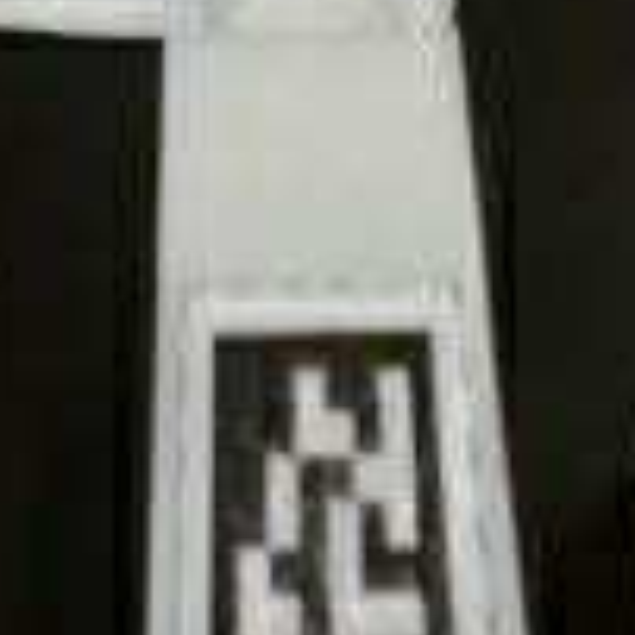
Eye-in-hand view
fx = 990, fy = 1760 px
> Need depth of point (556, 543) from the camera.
That's 116 millimeters.
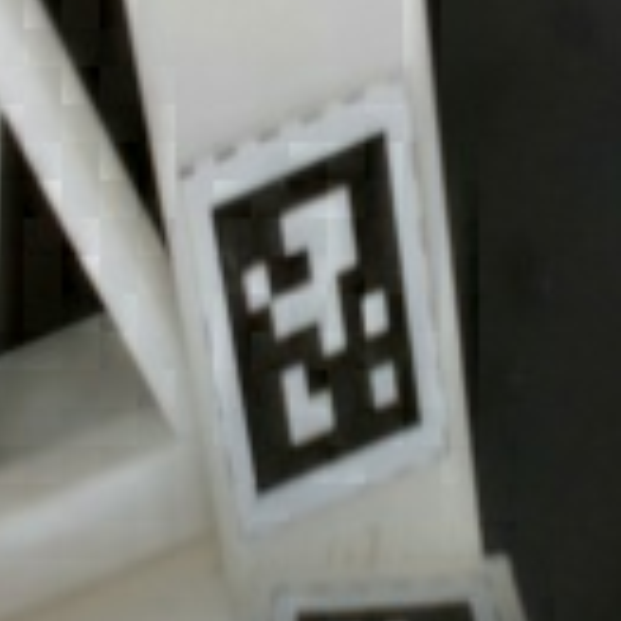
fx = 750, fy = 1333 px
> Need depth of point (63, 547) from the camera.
That's 105 millimeters.
